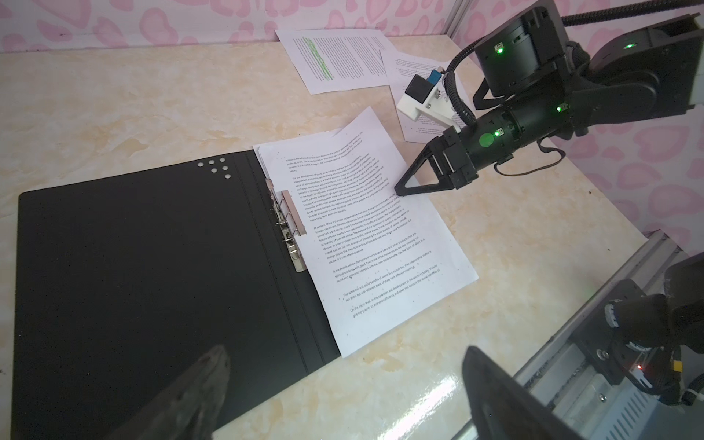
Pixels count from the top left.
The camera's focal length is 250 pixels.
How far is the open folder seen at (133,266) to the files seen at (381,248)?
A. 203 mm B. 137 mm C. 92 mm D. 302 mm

D.

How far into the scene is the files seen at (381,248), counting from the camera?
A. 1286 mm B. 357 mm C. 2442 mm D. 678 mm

B.

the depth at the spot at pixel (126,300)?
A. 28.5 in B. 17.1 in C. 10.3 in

C.

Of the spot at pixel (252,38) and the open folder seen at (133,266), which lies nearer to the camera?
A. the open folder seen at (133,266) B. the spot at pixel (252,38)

A.

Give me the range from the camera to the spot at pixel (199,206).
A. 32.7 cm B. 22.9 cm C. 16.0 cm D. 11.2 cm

A.

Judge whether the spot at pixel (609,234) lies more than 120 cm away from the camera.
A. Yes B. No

B.

